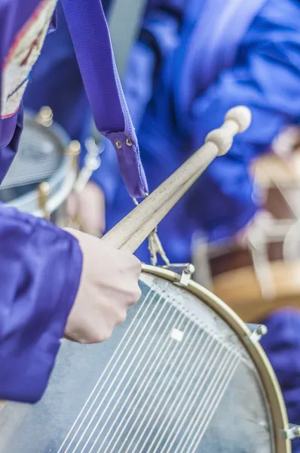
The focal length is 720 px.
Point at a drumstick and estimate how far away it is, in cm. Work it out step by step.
Position in the image: (176, 184)
Opposite edges: (116, 248), (249, 110)
Apparent size = sqrt((249 - 116)^2 + (248 - 110)^2) = 192 px
True size: about 16.0 cm
Depth = focal length * true size / apparent size = 720 * 16.0 / 192 = 60.0 cm
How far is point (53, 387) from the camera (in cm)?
56.9
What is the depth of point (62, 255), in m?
0.466
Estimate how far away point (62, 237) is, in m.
0.471
